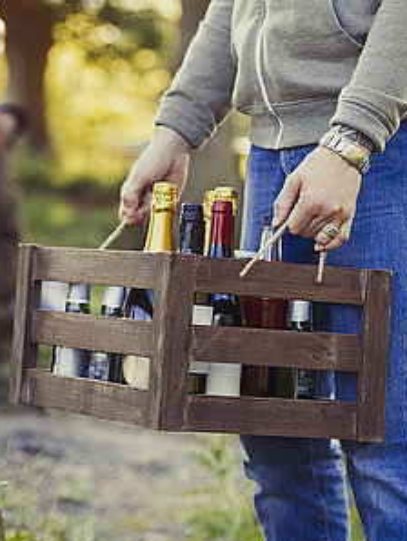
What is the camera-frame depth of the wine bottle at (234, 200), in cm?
189.5
